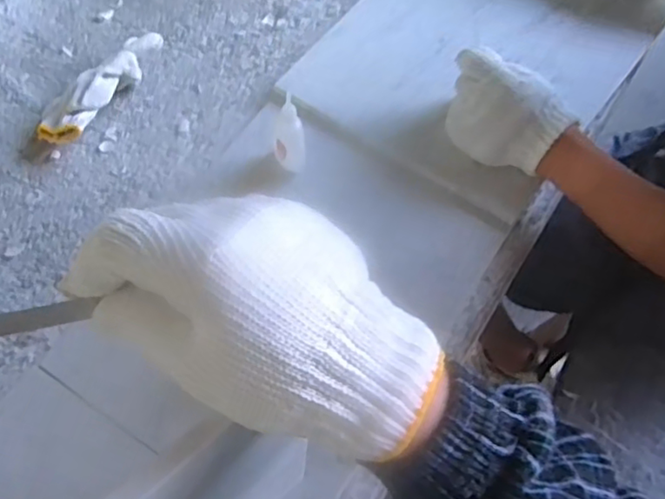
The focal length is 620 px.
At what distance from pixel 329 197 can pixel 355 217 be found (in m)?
0.035

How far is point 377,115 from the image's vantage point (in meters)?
0.719

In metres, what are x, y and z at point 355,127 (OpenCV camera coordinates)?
(0.019, -0.129, 0.711)

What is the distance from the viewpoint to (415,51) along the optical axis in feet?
2.493

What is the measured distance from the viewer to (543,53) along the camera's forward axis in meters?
0.753

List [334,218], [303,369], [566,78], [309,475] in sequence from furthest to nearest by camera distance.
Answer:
1. [566,78]
2. [334,218]
3. [309,475]
4. [303,369]

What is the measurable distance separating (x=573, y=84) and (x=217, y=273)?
2.060 ft

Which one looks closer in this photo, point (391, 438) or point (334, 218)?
point (391, 438)

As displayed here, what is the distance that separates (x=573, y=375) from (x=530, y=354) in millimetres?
279

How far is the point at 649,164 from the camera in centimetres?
78.6

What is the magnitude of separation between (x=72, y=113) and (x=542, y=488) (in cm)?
62.1

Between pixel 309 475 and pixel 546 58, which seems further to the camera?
pixel 546 58

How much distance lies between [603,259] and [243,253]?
2.037 ft

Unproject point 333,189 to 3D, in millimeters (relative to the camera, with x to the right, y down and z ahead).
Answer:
(-5, -60, 672)

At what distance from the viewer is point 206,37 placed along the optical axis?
2.614 ft

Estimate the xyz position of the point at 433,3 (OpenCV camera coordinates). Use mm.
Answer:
(108, -281, 795)

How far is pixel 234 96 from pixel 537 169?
34.4 centimetres

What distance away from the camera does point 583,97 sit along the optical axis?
0.733m

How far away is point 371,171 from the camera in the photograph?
68.6 centimetres

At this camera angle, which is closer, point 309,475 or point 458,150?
point 309,475

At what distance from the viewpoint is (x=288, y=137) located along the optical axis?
0.666m

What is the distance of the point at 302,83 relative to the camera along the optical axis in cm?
72.9

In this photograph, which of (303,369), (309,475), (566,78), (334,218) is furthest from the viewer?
(566,78)
